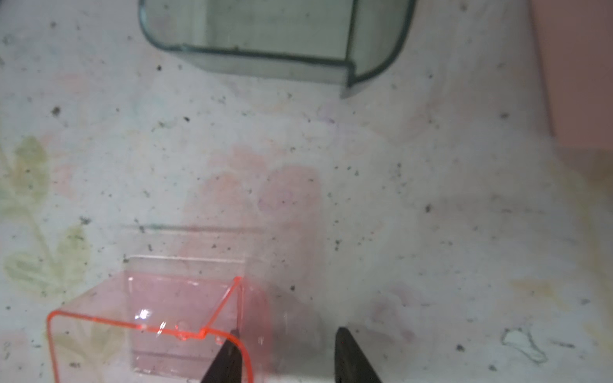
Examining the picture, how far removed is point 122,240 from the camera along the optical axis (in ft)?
0.31

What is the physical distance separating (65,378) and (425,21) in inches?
7.43

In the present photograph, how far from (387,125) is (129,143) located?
0.286ft

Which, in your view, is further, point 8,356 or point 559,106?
point 8,356

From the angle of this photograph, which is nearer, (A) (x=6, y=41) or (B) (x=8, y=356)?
(A) (x=6, y=41)

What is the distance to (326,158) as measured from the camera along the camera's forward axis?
0.289ft

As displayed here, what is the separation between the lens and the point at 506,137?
87 millimetres

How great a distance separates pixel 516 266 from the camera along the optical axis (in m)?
0.10

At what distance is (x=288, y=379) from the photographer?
4.10 inches

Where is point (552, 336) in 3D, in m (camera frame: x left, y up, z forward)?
(-0.087, -0.048, 0.100)

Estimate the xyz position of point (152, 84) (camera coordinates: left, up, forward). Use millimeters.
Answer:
(51, 33, 83)

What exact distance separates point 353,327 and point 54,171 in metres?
0.12

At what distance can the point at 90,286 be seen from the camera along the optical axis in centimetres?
9.7

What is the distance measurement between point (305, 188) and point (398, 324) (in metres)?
0.06

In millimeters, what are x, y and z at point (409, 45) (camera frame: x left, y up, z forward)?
(-30, 41, 82)

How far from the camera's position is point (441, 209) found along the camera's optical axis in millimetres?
91

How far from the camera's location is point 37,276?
96 mm

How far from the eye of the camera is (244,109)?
0.09 m

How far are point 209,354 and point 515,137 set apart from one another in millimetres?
130

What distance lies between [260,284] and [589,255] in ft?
0.36
